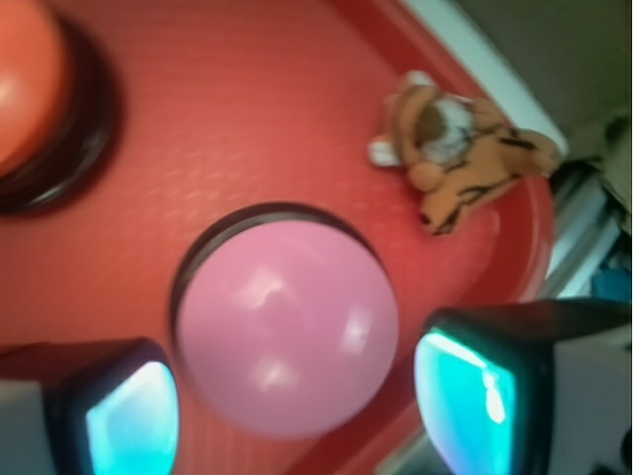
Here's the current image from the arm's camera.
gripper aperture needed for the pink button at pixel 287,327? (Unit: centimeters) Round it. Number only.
7
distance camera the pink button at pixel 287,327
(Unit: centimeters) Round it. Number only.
10
